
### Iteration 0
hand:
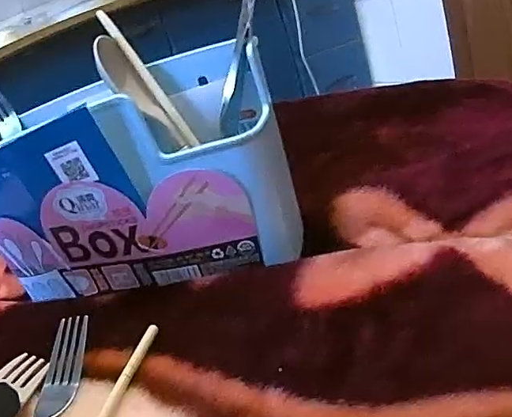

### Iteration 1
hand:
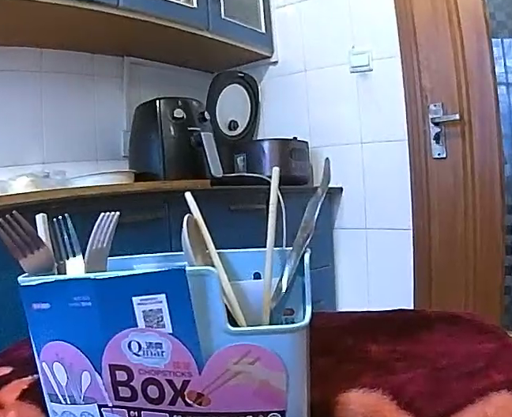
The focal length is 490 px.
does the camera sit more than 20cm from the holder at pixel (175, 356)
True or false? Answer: True.
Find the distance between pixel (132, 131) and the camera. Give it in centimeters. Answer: 143.8
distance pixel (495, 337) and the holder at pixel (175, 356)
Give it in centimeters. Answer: 32.2
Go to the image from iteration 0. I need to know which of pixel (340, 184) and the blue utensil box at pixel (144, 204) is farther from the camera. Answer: pixel (340, 184)
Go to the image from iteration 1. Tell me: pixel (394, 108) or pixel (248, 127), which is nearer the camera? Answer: pixel (394, 108)
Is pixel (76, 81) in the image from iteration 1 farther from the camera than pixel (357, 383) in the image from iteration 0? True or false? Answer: True.
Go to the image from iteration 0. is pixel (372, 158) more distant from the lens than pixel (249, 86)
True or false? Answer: True.
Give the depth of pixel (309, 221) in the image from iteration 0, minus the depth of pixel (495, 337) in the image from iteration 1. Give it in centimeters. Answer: -12.6
